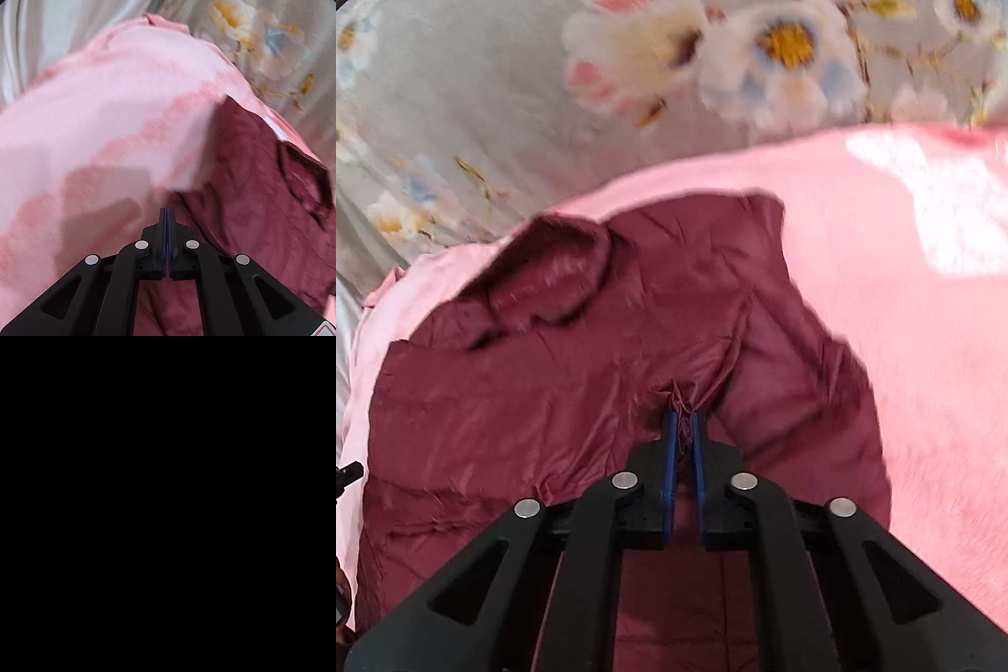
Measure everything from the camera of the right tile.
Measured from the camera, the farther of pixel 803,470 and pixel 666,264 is pixel 666,264.
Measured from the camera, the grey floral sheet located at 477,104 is 271 millimeters away.
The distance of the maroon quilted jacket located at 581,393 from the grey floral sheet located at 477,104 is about 394 millimeters.
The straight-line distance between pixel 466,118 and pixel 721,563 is 525 millimeters.
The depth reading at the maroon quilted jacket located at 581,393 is 205 millimeters.
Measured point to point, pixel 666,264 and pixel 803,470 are 168 millimeters apart.
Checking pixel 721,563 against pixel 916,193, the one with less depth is pixel 721,563.
